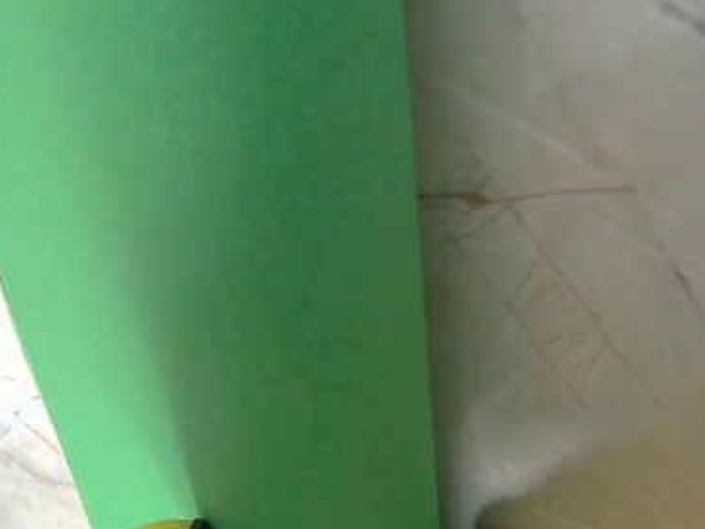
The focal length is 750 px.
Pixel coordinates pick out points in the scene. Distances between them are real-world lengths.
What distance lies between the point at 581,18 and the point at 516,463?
0.155ft

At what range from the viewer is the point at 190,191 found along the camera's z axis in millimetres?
75

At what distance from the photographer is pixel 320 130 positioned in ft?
0.219

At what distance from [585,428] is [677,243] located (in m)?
0.023

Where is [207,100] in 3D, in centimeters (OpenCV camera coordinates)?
(-1.3, -1.5, 6.9)

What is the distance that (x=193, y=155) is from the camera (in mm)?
72

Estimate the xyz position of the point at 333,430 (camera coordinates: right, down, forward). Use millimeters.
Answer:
(-2, 18, 80)

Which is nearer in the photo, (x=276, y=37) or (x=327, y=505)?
(x=276, y=37)

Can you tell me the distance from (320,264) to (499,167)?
19 mm

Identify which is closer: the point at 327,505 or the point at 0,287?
the point at 327,505

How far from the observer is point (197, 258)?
7.8 centimetres

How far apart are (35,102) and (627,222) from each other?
0.067 m

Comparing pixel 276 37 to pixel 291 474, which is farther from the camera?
pixel 291 474

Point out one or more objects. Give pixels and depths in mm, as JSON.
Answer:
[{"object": "paper", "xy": [195, 195], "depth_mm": 74}]

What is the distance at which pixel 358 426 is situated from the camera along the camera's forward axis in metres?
0.080

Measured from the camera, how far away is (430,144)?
0.230 ft

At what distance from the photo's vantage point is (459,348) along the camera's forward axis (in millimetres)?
79

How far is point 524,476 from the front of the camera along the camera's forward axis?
3.24 inches
